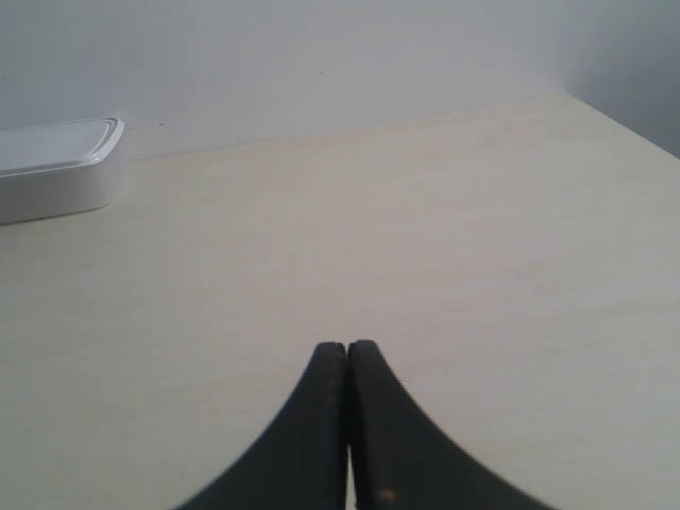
The camera is separated from pixel column 388, row 234 by 19.1 inches.
Measured from the camera, pixel column 41, row 108 is 25.4 inches away.
Between pixel column 106, row 430 and pixel column 239, row 245, the one more in the foreground is pixel column 106, row 430.
Ranking pixel column 596, row 448 and pixel column 578, row 18 by depth, the farther comes out as pixel column 578, row 18.
In camera coordinates, pixel column 279, row 304 has a depth of 16.4 inches.
Going straight from pixel column 578, row 18 to pixel column 388, row 234 covers 16.7 inches.
The actual distance between pixel column 596, row 448 and pixel column 106, row 430 is close to 11.4 inches.
